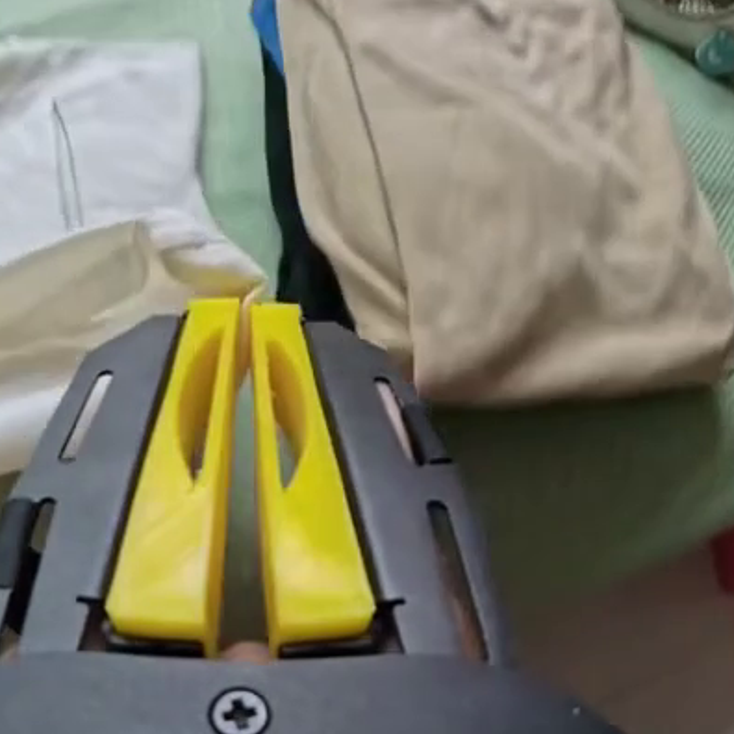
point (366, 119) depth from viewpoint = 23.5 centimetres
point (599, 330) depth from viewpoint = 24.0 centimetres
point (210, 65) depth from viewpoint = 35.6 centimetres
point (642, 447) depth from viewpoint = 29.1 centimetres
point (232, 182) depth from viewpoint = 30.8 centimetres
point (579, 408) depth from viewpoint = 28.2 centimetres
